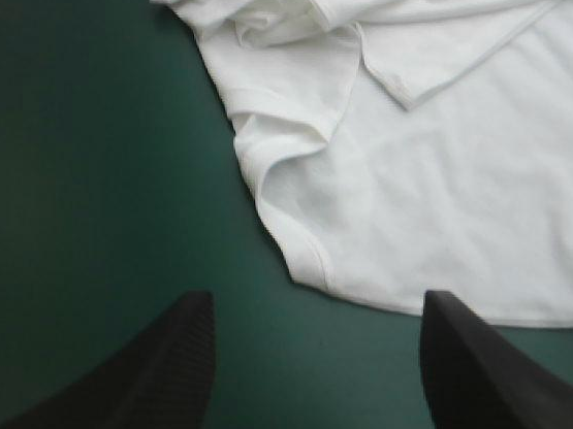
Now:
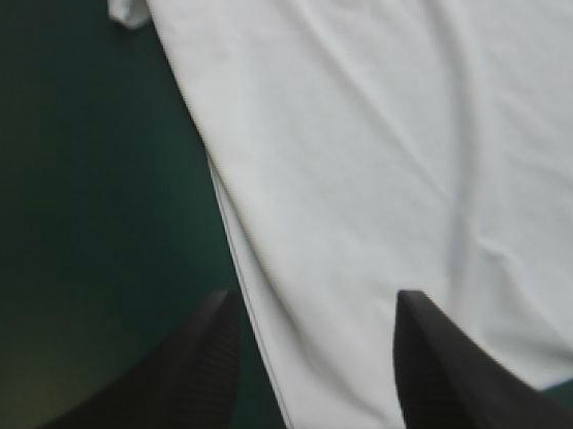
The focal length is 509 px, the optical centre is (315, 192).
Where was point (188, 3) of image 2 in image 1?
[233, 102]
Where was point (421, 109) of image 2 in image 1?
[424, 180]
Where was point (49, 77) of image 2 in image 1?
[121, 158]
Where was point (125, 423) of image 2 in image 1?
on the gripper
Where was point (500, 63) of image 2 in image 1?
[490, 143]
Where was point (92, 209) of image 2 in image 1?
[147, 260]
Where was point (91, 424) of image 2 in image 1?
on the gripper
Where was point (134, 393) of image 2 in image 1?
on the gripper
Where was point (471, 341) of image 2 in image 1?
on the gripper
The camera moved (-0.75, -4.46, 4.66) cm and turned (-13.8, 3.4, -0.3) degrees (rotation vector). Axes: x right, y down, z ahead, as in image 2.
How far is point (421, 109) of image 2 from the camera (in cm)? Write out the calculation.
Same point in image 1: (424, 180)
Lens distortion: small
With the camera's turn undone = (424, 180) rotated by (13.8, -3.4, 0.3) degrees = (396, 56)
Disparity in y = 56 - 109 = -53 px
Pixels from centre = 56 - 192 = -136 px
Depth = (focal length * move down - pixels from centre * move ahead) / disparity = (509 * (-4.46) - (-136) * 4.66) / (-53) = (-2270.14 - (-633.76)) / (-53) = -1636.38 / (-53) = 30.9 cm
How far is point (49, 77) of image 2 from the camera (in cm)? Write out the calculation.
Same point in image 1: (121, 158)
Lens distortion: small
With the camera's turn undone = (121, 158) rotated by (13.8, -3.4, 0.3) degrees = (76, 26)
Disparity in y = 26 - 77 = -51 px
Pixels from centre = 26 - 192 = -166 px
Depth = (focal length * move down - pixels from centre * move ahead) / disparity = (509 * (-4.46) - (-166) * 4.66) / (-51) = (-2270.14 - (-773.56)) / (-51) = -1496.58 / (-51) = 29.3 cm
